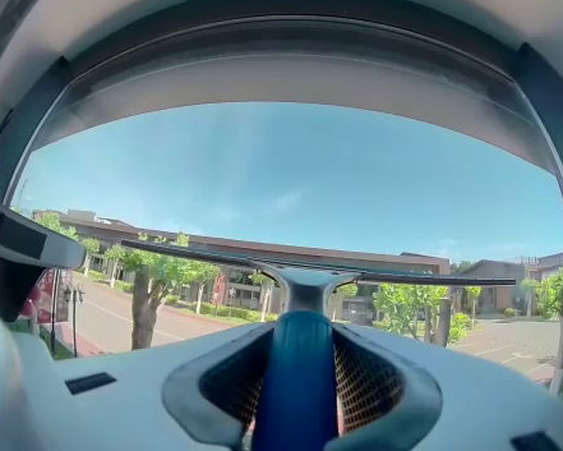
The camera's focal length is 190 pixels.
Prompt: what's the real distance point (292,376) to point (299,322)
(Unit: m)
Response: approx. 0.027m

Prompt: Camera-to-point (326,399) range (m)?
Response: approx. 0.057m

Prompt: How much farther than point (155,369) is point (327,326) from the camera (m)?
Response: approx. 0.037m

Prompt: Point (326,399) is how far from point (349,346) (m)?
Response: approx. 0.026m

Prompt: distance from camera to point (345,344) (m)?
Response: approx. 0.079m

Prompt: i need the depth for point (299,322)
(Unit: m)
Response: approx. 0.088m

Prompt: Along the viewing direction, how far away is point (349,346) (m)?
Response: approx. 0.075m

